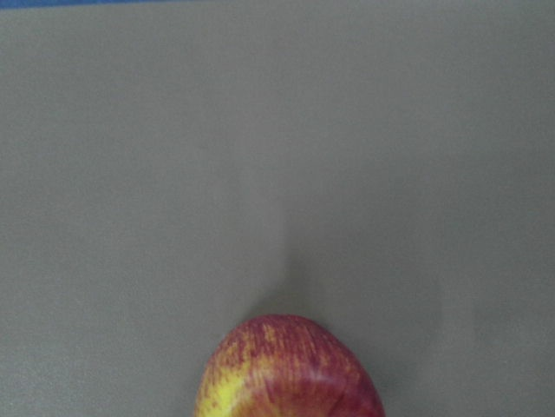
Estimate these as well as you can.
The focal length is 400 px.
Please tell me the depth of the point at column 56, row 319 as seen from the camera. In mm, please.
188 mm.
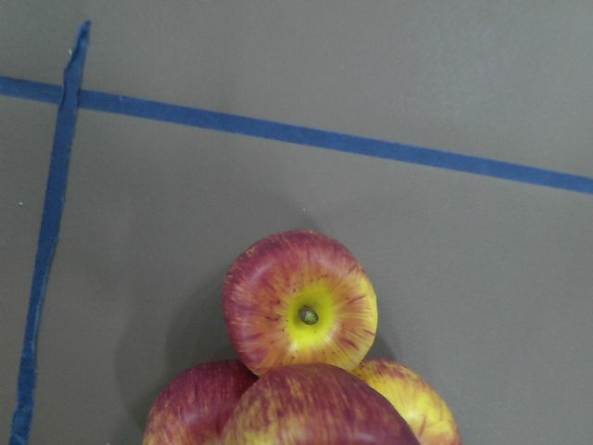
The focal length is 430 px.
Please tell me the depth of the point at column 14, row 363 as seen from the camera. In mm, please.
221 mm.
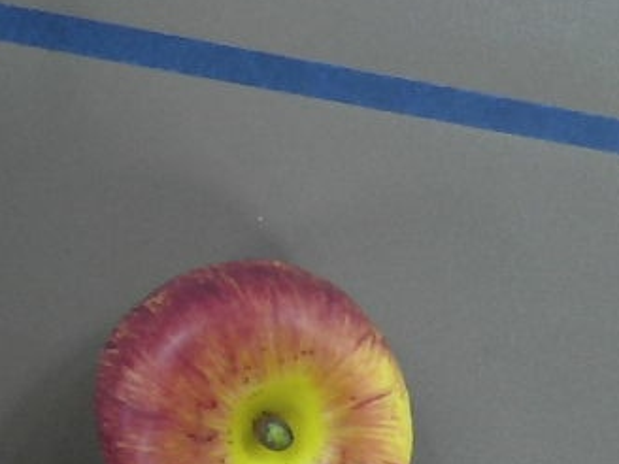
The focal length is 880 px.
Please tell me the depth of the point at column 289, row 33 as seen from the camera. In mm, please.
239 mm.
